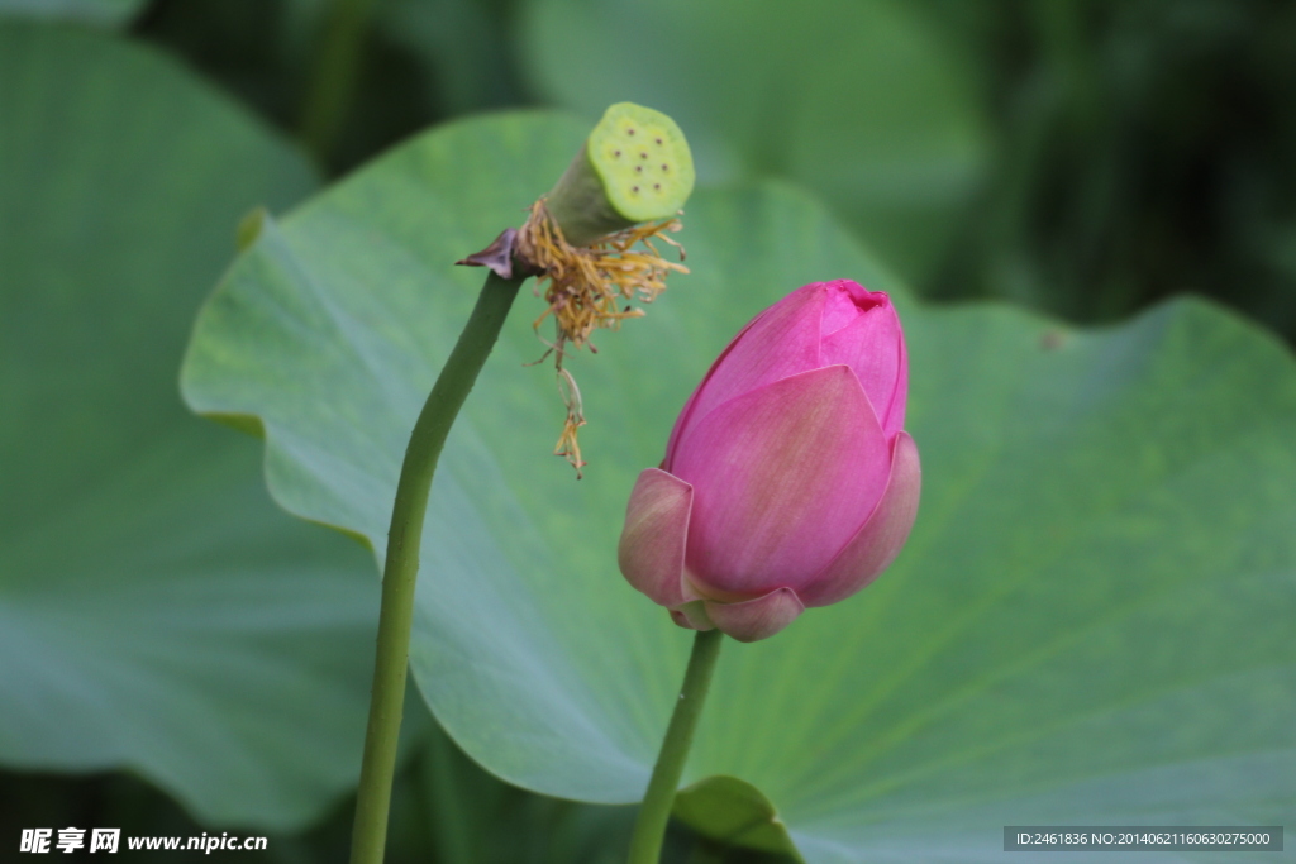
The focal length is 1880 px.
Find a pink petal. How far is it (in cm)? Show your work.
Pixel: (778, 482)
Endpoints: (699, 588), (857, 381)
Size in the image = sqrt((857 - 699)^2 + (588 - 381)^2) = 260 px
True size: about 6.9 cm
Depth = focal length * true size / size in the image = 1880 * 6.9 / 260 = 49.9 cm
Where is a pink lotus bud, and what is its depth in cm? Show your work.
Pixel: (781, 469)
Endpoints: (691, 628), (882, 292)
Size in the image = sqrt((882 - 691)^2 + (628 - 292)^2) = 386 px
True size: about 10.3 cm
Depth = focal length * true size / size in the image = 1880 * 10.3 / 386 = 50.2 cm
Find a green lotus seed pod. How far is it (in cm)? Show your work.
Pixel: (623, 175)
Endpoints: (561, 228), (679, 128)
Size in the image = sqrt((679 - 561)^2 + (228 - 128)^2) = 155 px
True size: about 3.6 cm
Depth = focal length * true size / size in the image = 1880 * 3.6 / 155 = 43.7 cm
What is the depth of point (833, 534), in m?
0.501
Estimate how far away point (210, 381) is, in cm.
66.4
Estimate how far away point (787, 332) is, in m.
0.514
